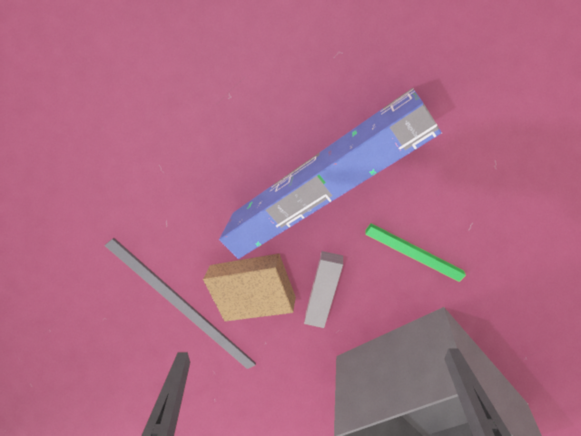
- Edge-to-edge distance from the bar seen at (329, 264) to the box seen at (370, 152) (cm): 5.3
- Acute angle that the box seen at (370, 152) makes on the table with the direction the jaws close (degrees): 38
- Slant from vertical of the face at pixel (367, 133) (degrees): 0
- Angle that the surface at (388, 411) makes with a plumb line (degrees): 0
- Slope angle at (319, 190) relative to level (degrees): 0
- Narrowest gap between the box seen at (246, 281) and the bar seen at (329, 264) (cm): 1.3
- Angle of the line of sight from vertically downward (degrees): 32
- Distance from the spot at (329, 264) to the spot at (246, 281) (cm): 7.5
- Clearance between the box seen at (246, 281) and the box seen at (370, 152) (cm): 2.9
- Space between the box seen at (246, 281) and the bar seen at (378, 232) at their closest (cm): 8.0
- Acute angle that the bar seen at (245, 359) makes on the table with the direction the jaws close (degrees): 51
